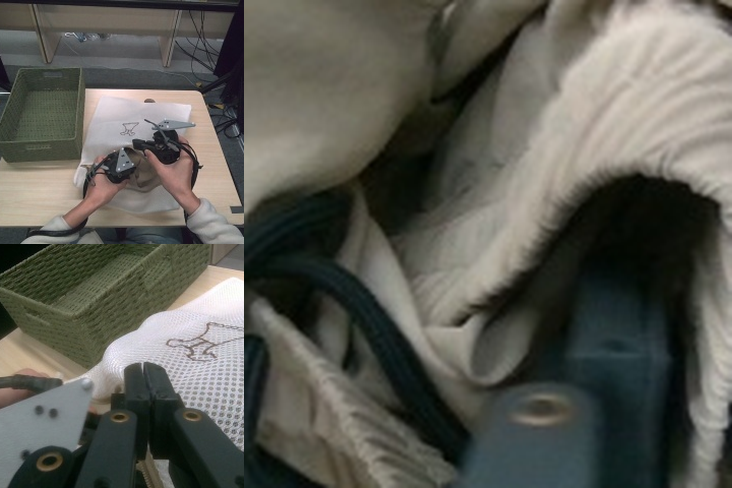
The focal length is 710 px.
The camera sees the spot at pixel (x=644, y=132) at a depth of 7 centimetres.
A straight line from the spot at pixel (x=654, y=148) to the spot at pixel (x=652, y=319) would be 2 centimetres long.
The photo places the spot at pixel (x=579, y=362) at a depth of 7 centimetres.
